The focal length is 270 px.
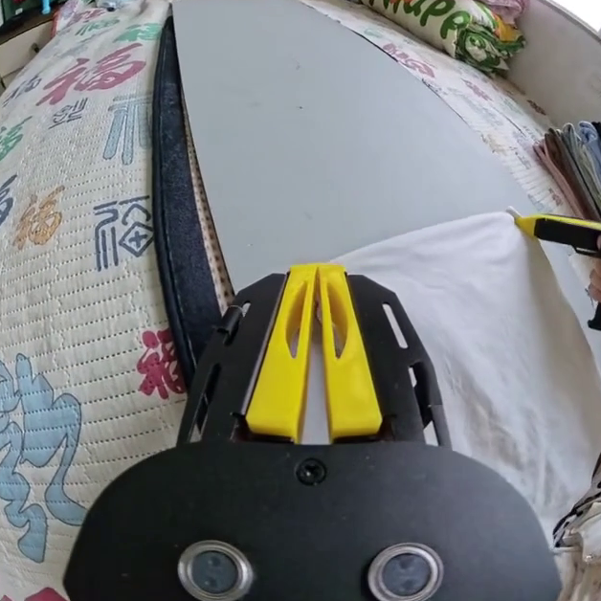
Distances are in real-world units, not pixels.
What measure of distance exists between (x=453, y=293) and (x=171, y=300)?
35.7 cm

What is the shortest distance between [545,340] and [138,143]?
78.2 centimetres

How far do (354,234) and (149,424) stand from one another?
342 millimetres

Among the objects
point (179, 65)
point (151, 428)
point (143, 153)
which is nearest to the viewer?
point (151, 428)

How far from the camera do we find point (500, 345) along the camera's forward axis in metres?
0.32

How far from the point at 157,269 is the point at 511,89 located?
2.54m

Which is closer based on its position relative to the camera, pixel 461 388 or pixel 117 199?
pixel 461 388

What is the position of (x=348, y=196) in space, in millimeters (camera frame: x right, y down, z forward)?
(72, -154, 378)

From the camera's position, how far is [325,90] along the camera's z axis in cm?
49.2

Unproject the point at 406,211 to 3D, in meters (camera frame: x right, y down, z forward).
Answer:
(0.167, -0.137, 0.388)

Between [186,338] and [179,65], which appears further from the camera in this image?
[179,65]

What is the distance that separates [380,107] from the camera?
50.4 cm

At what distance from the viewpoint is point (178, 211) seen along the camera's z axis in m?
0.33

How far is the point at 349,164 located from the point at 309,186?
0.10 m

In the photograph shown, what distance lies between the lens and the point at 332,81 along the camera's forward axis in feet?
1.69

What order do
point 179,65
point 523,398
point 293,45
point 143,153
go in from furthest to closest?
1. point 293,45
2. point 179,65
3. point 143,153
4. point 523,398

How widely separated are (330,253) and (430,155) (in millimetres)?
354

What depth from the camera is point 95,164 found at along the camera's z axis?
1.119 ft

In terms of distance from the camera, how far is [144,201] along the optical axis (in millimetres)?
337

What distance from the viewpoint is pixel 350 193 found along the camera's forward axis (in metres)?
0.38

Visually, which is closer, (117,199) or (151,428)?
(151,428)

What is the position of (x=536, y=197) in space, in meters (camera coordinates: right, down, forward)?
(0.700, -0.281, 0.567)

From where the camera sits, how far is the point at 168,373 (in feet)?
0.91
